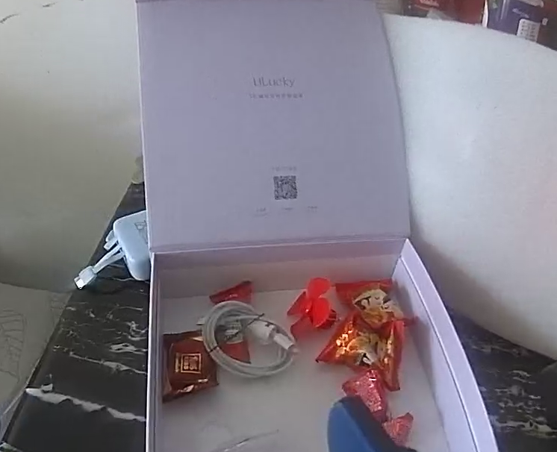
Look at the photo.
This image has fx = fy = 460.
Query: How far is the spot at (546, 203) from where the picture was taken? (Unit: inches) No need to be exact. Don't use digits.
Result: Thirteen inches.
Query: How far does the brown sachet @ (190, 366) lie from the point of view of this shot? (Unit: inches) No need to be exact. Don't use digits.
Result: Thirteen inches.
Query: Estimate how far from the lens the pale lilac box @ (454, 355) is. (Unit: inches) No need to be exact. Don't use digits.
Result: Twelve inches.
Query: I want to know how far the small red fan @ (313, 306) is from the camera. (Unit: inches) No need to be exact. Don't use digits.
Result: Fourteen inches.
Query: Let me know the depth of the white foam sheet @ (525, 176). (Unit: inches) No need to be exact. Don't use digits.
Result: Thirteen inches.
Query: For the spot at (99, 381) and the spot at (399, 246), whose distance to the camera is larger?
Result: The spot at (399, 246).
